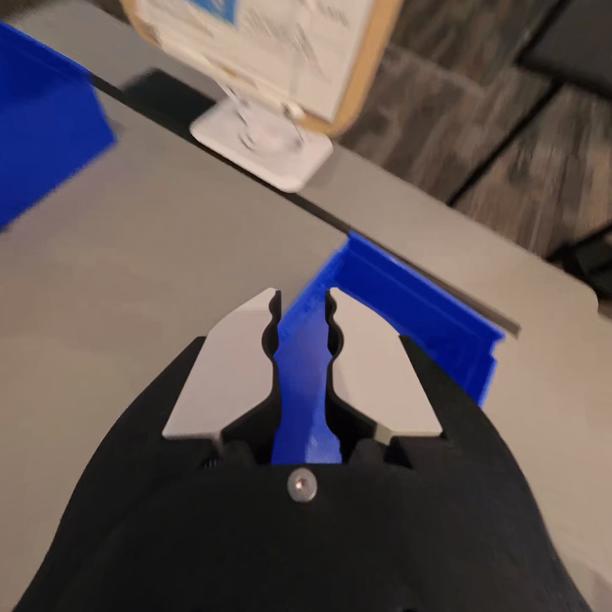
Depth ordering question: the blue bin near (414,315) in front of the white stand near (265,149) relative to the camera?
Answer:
Yes.
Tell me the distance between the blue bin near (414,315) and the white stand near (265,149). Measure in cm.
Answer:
38.8 cm.
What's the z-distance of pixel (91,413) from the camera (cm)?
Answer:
29.6 cm.
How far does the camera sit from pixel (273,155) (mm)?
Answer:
470 mm.
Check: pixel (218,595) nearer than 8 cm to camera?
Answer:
Yes.
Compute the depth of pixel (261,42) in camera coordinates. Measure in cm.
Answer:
29.6 cm.
